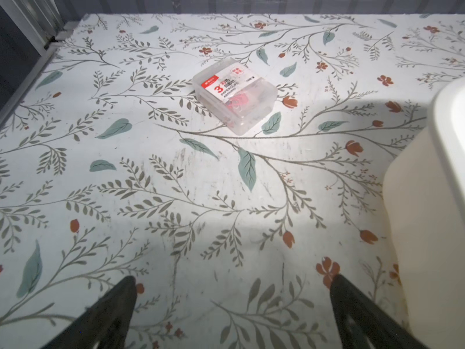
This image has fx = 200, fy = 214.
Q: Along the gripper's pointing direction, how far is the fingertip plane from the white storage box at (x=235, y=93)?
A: The white storage box at (x=235, y=93): 11.8 centimetres.
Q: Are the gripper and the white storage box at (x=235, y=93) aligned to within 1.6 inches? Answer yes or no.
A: no
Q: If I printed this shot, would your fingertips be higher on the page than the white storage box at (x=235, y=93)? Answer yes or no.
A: No.
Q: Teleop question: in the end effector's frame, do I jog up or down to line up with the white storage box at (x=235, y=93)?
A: Shift up.
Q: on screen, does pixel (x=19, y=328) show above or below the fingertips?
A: In the picture, pixel (x=19, y=328) is below the fingertips.
